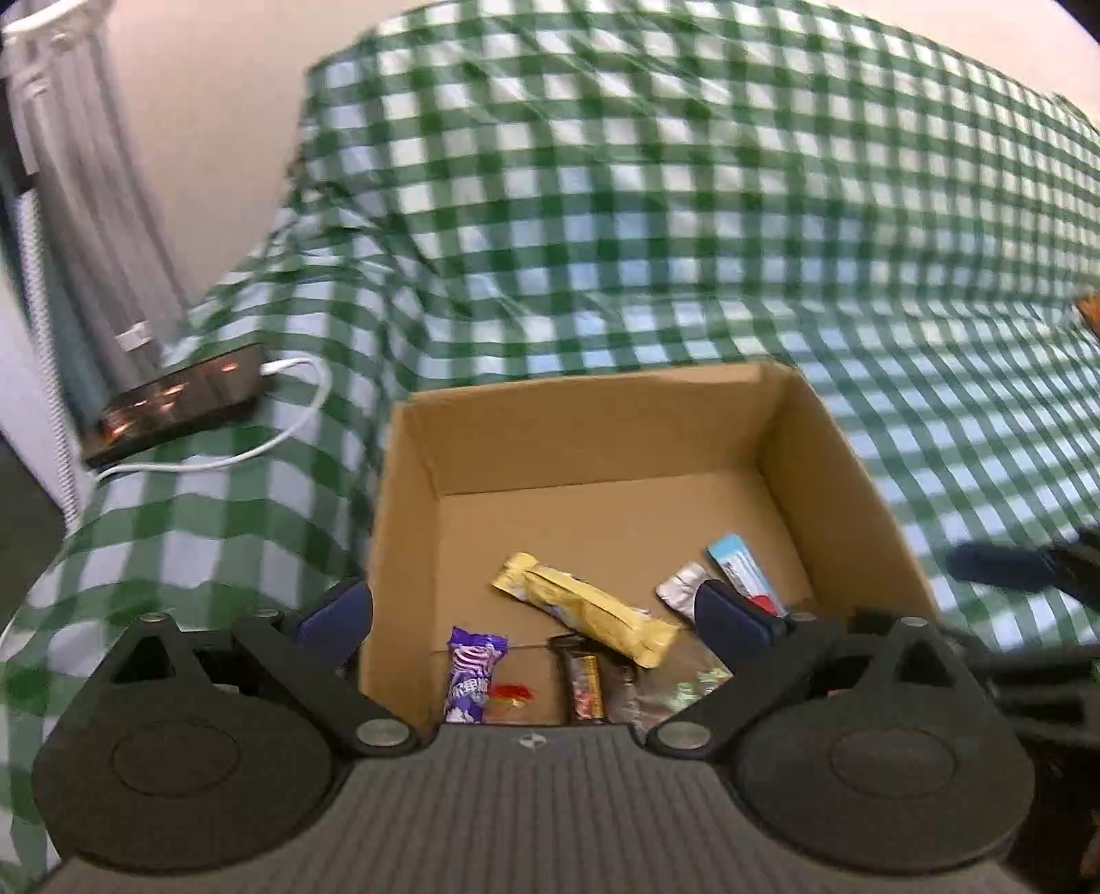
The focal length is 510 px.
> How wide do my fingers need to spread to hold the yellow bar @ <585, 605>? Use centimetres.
3.2
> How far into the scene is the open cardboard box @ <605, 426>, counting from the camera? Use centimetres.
37.7
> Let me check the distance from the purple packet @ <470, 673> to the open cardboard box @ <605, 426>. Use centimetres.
20.0
